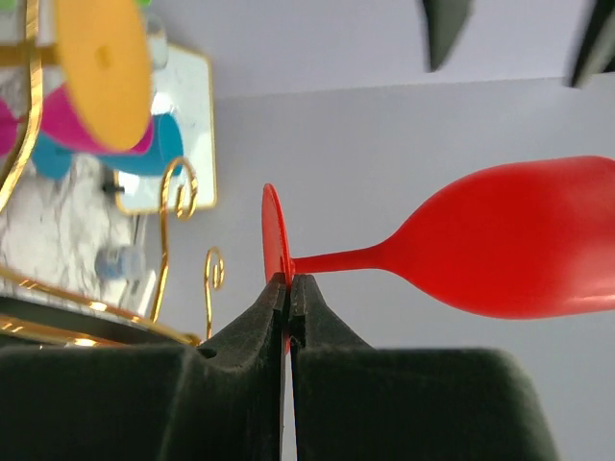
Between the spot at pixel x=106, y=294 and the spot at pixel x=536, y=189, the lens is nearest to the spot at pixel x=536, y=189.
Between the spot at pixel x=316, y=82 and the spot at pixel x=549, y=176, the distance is 734 mm.
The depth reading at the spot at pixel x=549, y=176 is 168 mm.
